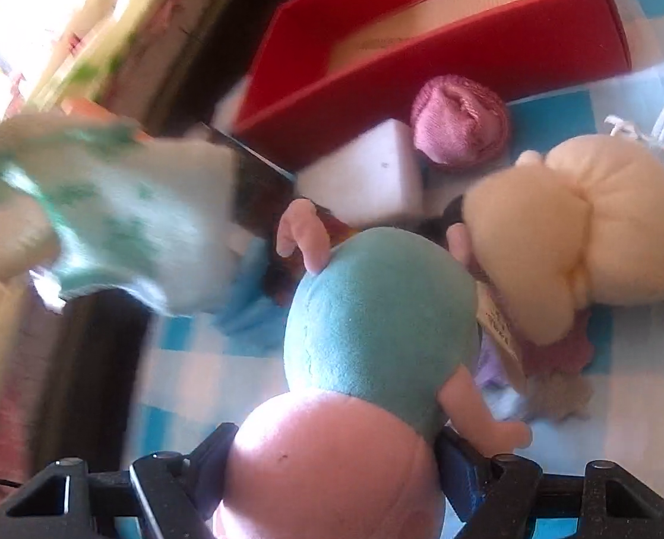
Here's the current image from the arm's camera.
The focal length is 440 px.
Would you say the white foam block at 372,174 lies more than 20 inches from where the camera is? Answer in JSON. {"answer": false}
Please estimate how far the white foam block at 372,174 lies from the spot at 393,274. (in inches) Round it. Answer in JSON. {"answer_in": 6}
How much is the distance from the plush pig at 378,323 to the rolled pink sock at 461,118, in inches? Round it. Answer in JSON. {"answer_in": 6}
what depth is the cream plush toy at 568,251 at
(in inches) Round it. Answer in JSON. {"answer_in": 6}
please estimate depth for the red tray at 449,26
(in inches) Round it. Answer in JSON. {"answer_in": 8}
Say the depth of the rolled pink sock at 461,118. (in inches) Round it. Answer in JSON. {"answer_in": 9}
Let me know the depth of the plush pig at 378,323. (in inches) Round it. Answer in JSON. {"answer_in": 4}
